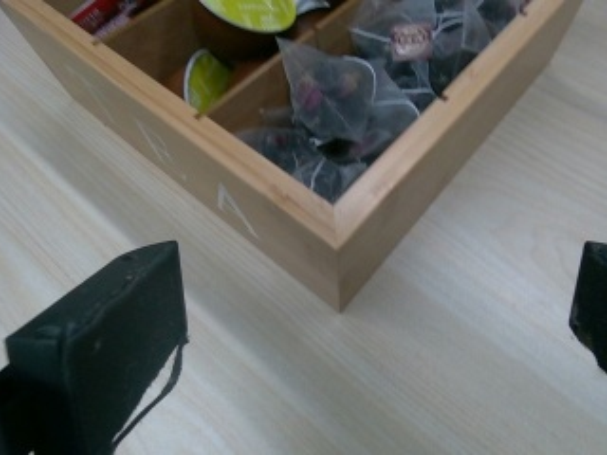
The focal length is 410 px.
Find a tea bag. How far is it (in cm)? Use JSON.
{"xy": [331, 80], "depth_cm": 18.7}
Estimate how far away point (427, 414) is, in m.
0.18
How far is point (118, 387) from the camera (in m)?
0.07
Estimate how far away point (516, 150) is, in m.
0.25
